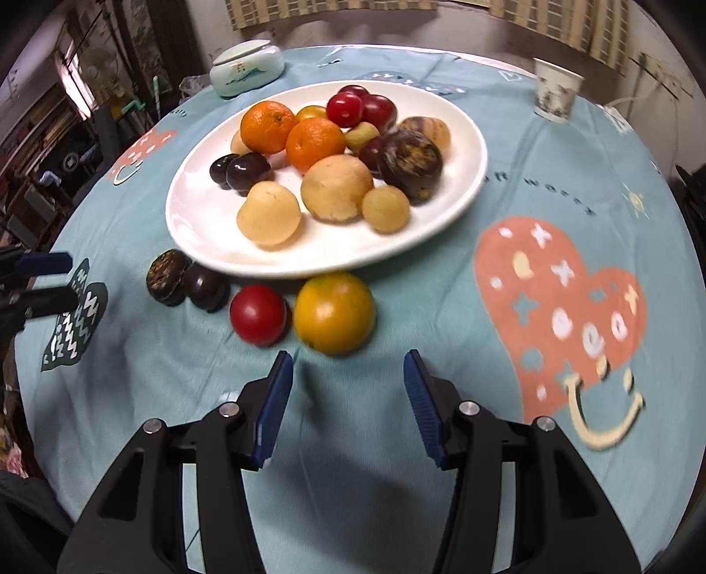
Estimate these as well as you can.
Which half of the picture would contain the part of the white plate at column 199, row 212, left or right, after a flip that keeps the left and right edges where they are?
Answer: left
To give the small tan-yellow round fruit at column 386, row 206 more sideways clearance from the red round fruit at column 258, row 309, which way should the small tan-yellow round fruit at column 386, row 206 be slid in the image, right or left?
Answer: right
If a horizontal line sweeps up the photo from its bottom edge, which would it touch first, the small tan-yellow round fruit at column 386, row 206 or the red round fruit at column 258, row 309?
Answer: the red round fruit
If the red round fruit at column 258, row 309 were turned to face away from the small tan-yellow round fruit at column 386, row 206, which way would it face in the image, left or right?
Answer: left
